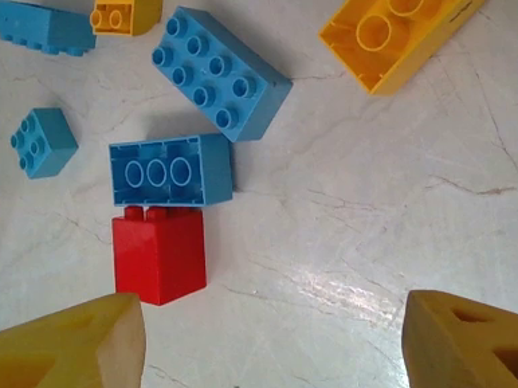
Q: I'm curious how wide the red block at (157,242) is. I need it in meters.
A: approx. 0.04m
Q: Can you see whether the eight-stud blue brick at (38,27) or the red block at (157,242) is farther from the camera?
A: the eight-stud blue brick
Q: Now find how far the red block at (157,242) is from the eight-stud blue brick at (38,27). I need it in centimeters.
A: approx. 14cm
